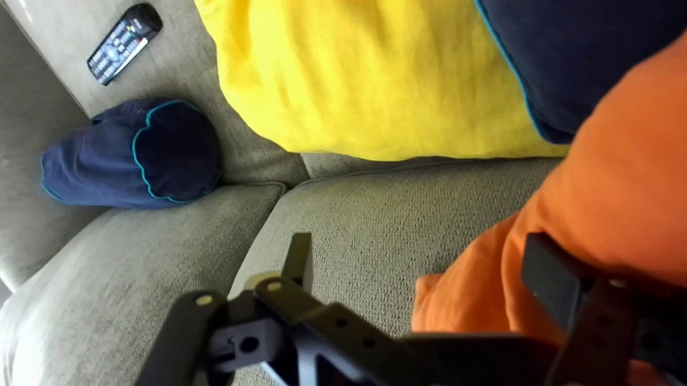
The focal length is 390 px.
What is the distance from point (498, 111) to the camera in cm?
29.3

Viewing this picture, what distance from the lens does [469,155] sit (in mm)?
345

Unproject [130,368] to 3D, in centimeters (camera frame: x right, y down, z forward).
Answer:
(-26.2, 21.0, 47.8)

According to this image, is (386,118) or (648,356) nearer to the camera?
(648,356)

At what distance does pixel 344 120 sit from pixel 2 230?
879 mm

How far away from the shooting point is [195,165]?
24.26 inches

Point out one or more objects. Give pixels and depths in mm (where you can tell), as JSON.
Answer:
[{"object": "couch backrest", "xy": [247, 156], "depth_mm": 648}, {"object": "remote control", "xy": [124, 43], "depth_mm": 619}, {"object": "small navy cushion", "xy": [129, 153], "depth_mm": 578}, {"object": "orange pillow", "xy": [622, 176]}]

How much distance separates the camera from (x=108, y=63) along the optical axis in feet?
2.17

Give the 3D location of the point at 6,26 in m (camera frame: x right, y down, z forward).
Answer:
(-0.689, -0.345, 0.801)

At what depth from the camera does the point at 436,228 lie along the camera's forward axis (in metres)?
0.32

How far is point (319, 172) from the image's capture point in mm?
570

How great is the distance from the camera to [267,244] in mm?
462

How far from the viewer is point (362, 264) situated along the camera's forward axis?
0.34 metres

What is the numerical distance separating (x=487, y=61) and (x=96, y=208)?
0.91 meters

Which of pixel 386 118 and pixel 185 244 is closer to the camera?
pixel 386 118

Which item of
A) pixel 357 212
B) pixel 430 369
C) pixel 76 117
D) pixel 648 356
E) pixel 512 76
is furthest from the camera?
pixel 76 117

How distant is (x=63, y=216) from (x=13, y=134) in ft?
0.63

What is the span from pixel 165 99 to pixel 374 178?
1.269 ft
